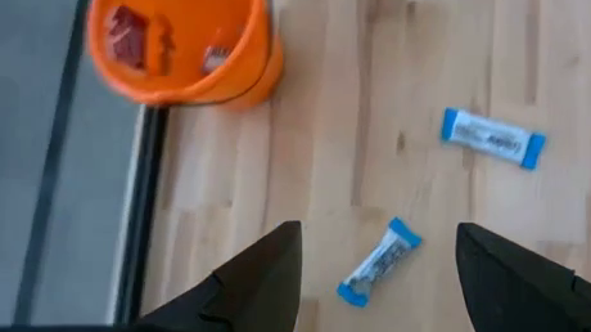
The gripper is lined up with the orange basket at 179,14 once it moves 18.5 centimetres to the left and 5.7 centimetres up.
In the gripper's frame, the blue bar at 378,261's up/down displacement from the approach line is 16.3 centimetres down.
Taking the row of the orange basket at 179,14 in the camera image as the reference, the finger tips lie below it.
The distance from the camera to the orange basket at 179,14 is 43.9 centimetres.
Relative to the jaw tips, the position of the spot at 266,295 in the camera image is lower.
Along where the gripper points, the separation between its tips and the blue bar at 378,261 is 24.4 centimetres.
